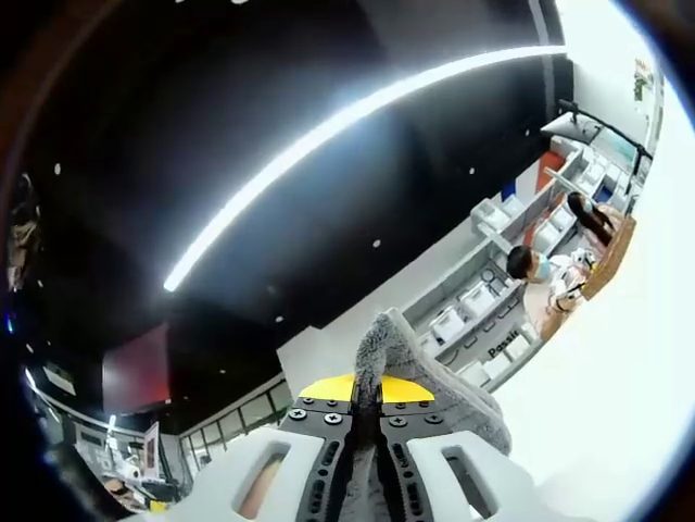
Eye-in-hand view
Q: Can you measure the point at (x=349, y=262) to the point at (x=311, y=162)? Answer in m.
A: 1.357 m
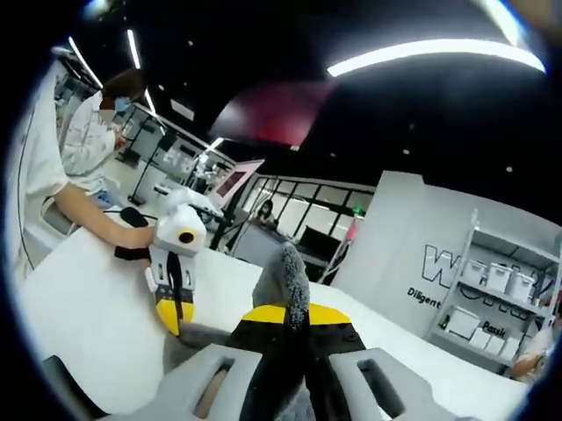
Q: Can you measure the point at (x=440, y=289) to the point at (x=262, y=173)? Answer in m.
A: 6.623 m
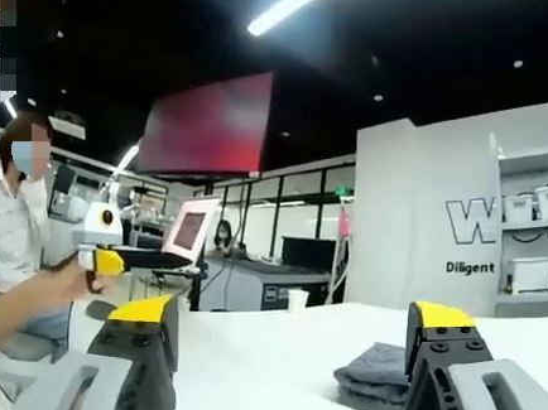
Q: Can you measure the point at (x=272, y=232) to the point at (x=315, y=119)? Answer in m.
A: 2.472 m
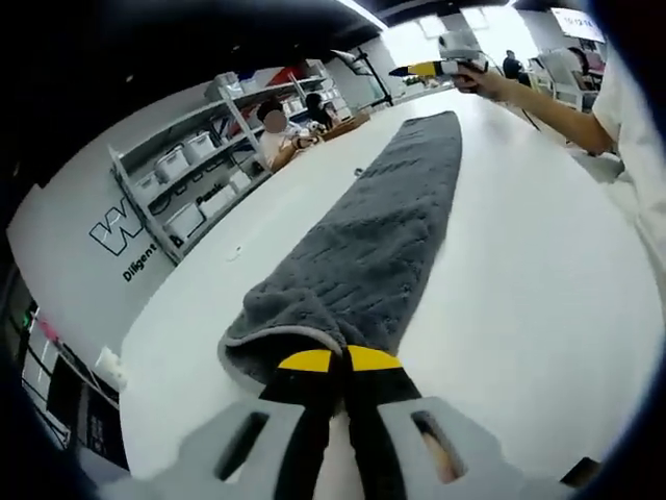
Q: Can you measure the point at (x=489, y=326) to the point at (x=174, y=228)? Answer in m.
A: 2.390 m
